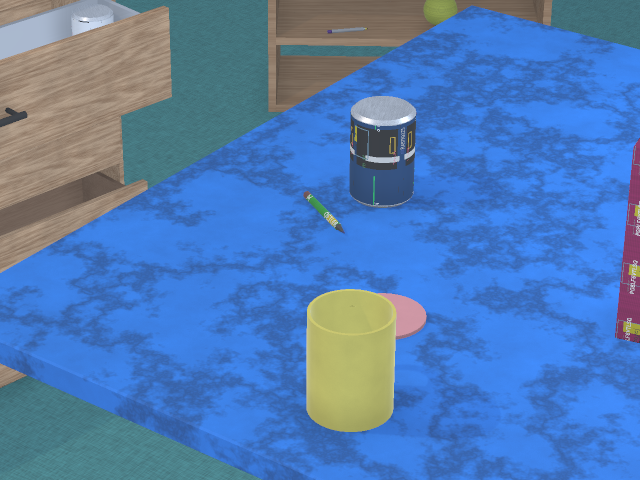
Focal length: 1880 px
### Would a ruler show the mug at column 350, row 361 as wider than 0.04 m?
yes

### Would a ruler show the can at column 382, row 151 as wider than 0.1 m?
no

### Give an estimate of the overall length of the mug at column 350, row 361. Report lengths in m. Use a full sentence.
The span of the mug at column 350, row 361 along its longest direction is 0.13 m.

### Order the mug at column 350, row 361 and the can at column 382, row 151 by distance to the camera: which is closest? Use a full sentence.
Of the mug at column 350, row 361 and the can at column 382, row 151, the one in front from the camera's view is the mug.

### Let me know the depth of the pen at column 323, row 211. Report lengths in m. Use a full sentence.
The image puts the pen at column 323, row 211 at a depth of 2.12 m.

